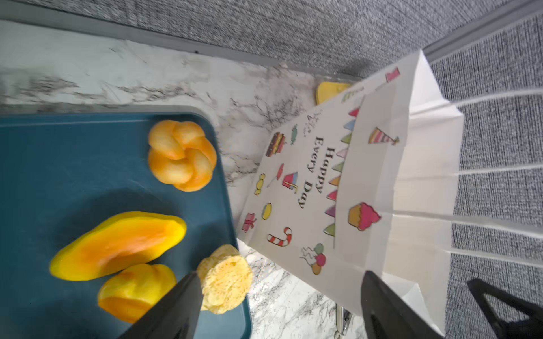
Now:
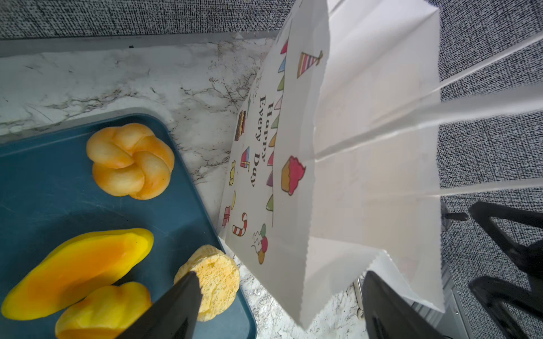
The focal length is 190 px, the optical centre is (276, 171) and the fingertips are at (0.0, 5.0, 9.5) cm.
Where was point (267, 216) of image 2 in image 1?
[325, 238]
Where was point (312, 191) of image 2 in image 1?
[388, 236]
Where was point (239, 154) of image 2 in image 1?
[273, 171]
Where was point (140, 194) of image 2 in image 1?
[184, 186]
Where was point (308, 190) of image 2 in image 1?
[383, 234]
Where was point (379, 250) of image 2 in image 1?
[413, 283]
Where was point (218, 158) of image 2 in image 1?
[248, 168]
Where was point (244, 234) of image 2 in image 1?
[287, 245]
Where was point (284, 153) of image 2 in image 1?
[353, 196]
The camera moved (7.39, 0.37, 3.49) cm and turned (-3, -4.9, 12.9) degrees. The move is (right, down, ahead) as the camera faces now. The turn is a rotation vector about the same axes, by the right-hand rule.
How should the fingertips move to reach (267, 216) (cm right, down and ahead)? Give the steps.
Same point in image 1: (325, 238)
Lens distortion: small
Corrected for the turn = (325, 238) rotated by (3, 4.9, -12.9) degrees = (355, 214)
Parallax in x = 355 - 267 = 88 px
Pixels from centre = 355 - 276 = 79 px
Depth = (focal length * move right - pixels from centre * move ahead) / parallax = (190 * 7.39 - 79 * 3.49) / 88 = (1404.1 - 275.71) / 88 = 1128.39 / 88 = 12.8 cm
Right of the camera ≈ -0.6 cm
Down from the camera ≈ 2.8 cm
Offset = (right, down, depth) - fingertips = (-0.6, 2.8, 12.8) - (0.0, 5.0, 9.5) = (-0.6, -2.2, 3.3) cm
Between the fingers? no
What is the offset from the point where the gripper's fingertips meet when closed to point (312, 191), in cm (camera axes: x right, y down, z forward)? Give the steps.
Same point in image 1: (388, 236)
Lens distortion: small
Corrected for the turn = (388, 236) rotated by (3, 4.9, -12.9) degrees = (421, 199)
Parallax in x = 421 - 312 = 109 px
Pixels from centre = 421 - 276 = 145 px
Depth = (focal length * move right - pixels from centre * move ahead) / parallax = (190 * 7.39 - 145 * 3.49) / 109 = (1404.1 - 506.05) / 109 = 898.05 / 109 = 8.2 cm
Right of the camera = (x - centre x) * depth / focal length = (312 - 276) * 8.2 / 190 = 1.6 cm
Down from the camera = (y - centre y) * depth / focal length = (191 - 171) * 8.2 / 190 = 0.9 cm
Offset = (right, down, depth) - fingertips = (1.6, 0.9, 8.2) - (0.0, 5.0, 9.5) = (1.6, -4.1, -1.3) cm
Between the fingers? no
